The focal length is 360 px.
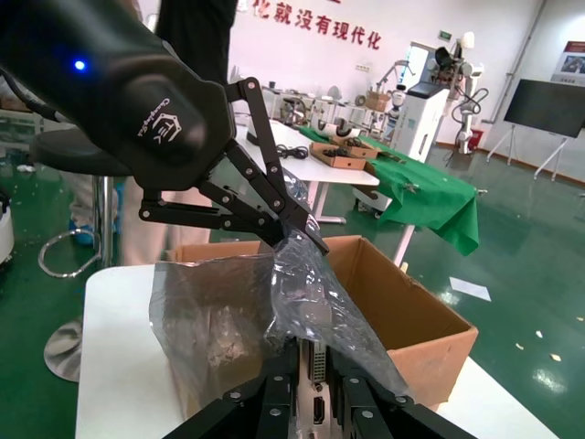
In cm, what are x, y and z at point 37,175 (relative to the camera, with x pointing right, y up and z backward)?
(-195.6, 35.6, -270.2)

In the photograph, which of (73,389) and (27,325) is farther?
(27,325)

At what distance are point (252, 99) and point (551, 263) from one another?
3.659m

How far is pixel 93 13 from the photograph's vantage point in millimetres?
186

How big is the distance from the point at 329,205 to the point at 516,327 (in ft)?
5.823

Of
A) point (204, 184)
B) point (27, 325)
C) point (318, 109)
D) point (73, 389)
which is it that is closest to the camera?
point (204, 184)

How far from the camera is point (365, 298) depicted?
600 millimetres

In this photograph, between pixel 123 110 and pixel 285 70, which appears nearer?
pixel 123 110

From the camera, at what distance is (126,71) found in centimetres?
19.4

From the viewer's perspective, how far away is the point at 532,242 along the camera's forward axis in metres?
3.476

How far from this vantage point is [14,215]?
83.74 inches

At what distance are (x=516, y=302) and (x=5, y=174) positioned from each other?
370.1 centimetres

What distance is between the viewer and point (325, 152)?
69.96 inches

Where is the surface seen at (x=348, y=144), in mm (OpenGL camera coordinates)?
(316, 453, -2089)

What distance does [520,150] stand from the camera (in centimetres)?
640.5

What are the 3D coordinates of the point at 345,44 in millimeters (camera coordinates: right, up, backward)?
(864, 3032, -6087)

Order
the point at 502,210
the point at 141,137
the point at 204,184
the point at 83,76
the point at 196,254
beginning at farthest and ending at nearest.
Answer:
the point at 502,210, the point at 196,254, the point at 204,184, the point at 141,137, the point at 83,76

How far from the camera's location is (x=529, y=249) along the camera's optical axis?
327.2 cm

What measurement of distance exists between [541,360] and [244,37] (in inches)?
217.33

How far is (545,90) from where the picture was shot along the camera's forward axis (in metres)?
5.861

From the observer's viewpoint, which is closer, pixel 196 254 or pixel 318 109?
pixel 196 254

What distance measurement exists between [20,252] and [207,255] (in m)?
1.841

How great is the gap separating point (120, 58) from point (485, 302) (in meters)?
2.497
